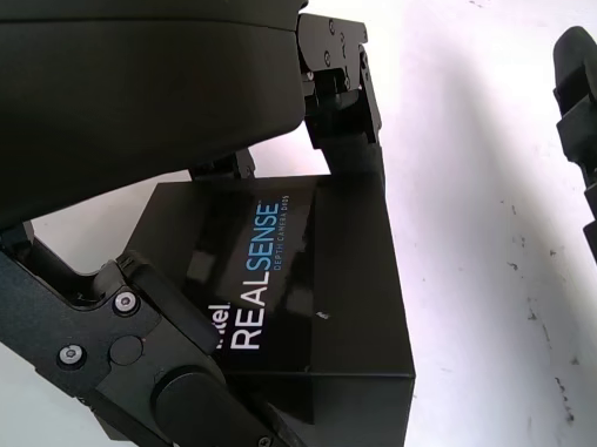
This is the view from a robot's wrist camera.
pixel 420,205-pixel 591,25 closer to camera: pixel 420,205
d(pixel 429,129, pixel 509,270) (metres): 0.100
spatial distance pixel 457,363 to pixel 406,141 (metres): 0.135
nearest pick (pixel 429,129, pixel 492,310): pixel 492,310
